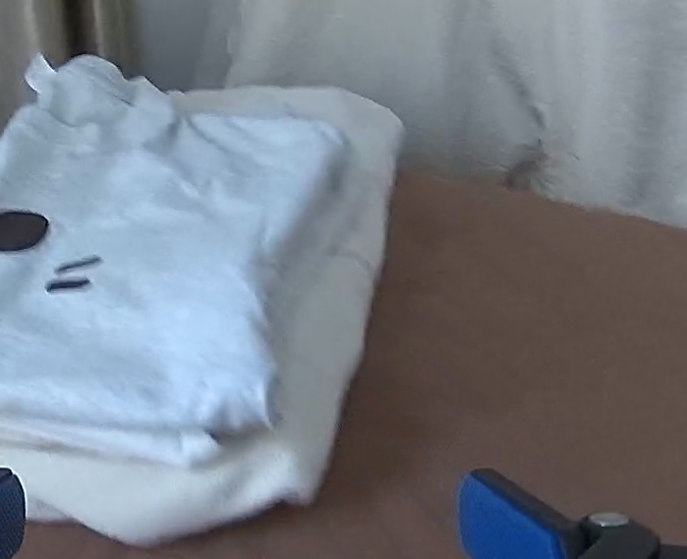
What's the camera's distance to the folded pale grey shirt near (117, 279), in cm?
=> Maybe 40.1 cm.
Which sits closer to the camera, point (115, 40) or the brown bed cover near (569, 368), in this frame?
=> It looks like the brown bed cover near (569, 368) is nearer.
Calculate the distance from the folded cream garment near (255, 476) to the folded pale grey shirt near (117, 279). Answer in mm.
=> Close to 139 mm.
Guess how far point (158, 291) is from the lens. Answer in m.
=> Somewhere near 0.386 m.
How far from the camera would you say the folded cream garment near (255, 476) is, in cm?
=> About 34.7 cm.
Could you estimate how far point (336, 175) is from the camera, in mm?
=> 527 mm from the camera.
